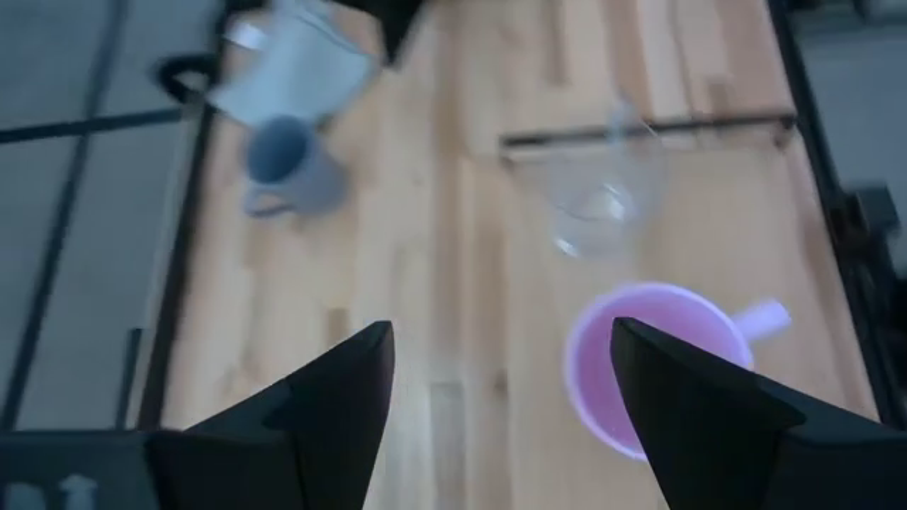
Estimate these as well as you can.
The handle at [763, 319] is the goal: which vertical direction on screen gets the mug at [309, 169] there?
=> down
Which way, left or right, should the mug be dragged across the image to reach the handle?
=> right
